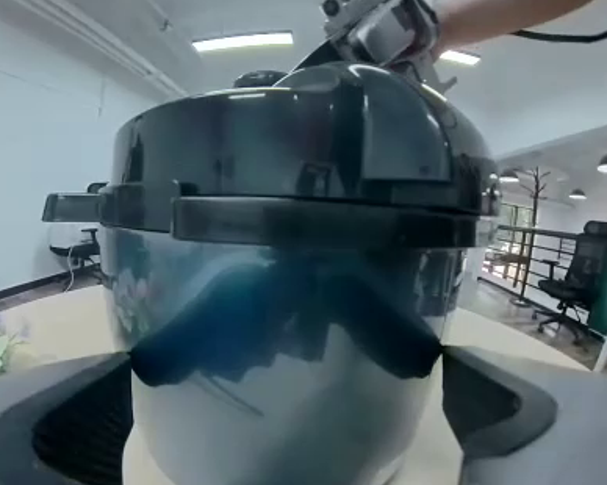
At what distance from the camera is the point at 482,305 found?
276.3cm

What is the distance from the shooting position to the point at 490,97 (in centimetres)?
325.7

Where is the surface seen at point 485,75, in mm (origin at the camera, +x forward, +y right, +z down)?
(3153, 3352, -3072)

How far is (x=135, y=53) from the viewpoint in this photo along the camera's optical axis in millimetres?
2143

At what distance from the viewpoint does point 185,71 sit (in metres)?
3.575

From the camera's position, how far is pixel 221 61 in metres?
3.523

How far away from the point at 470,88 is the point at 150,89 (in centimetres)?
563.9

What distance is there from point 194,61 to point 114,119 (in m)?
1.933

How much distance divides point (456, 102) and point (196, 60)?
4747 mm

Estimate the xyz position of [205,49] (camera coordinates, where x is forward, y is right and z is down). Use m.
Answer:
(2.420, -1.262, -2.518)

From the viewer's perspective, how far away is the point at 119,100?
104.54 inches

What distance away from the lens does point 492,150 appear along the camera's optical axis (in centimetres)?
349.6

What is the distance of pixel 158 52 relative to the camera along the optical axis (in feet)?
9.658

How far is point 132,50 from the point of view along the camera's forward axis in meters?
2.068

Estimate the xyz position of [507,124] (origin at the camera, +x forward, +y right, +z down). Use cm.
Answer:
(313.0, 359.6, -208.8)
